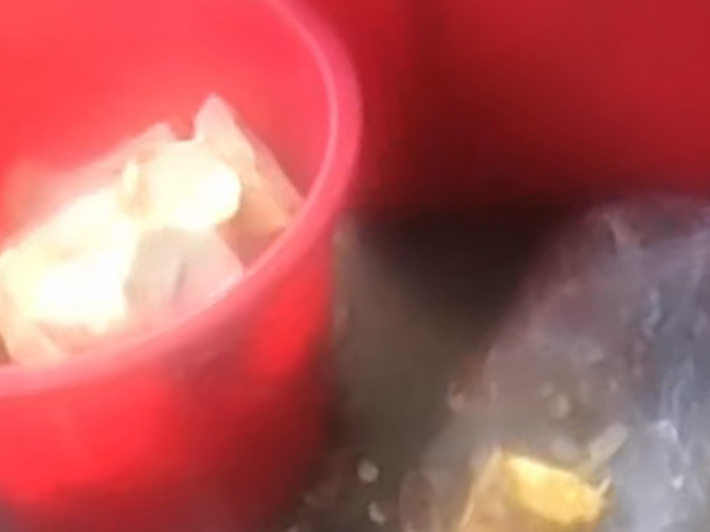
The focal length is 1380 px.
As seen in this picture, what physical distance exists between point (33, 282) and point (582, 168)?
35.9cm

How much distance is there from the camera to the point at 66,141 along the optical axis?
90.0cm

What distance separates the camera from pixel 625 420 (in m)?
0.793

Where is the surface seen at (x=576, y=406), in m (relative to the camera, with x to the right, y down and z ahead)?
(0.130, 0.083, 0.802)

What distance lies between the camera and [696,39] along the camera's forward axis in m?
0.827

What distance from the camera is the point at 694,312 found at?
810mm

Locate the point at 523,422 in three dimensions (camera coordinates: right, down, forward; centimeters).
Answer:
(10.0, 9.3, 80.9)

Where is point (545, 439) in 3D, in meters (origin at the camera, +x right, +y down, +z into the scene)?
(0.112, 0.102, 0.803)

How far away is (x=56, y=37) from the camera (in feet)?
2.803

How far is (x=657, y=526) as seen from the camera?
735 millimetres

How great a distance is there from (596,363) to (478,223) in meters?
0.295

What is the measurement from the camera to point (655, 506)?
736mm

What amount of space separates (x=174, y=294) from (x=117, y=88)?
0.872ft

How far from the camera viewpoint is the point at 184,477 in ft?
2.634

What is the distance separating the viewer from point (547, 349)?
0.816 metres

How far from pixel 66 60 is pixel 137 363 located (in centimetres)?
27.8

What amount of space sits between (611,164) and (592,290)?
4.07 inches
